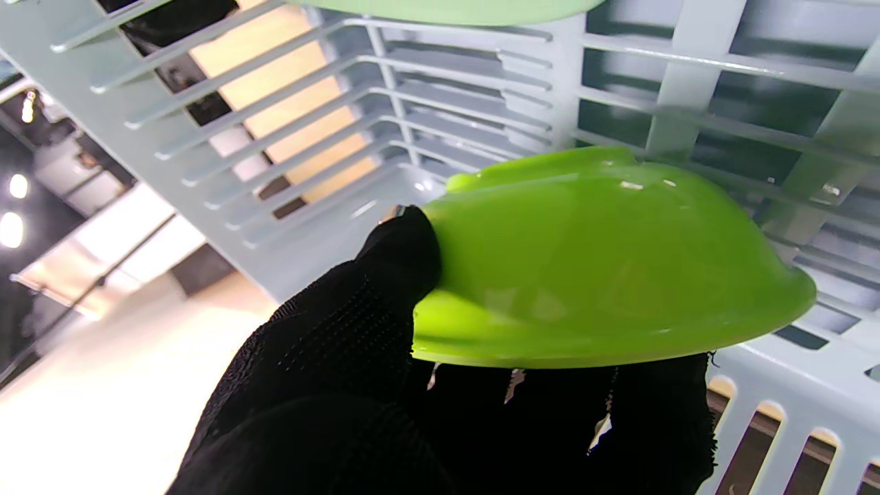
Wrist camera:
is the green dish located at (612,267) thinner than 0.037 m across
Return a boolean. False
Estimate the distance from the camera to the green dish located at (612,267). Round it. 0.09 m
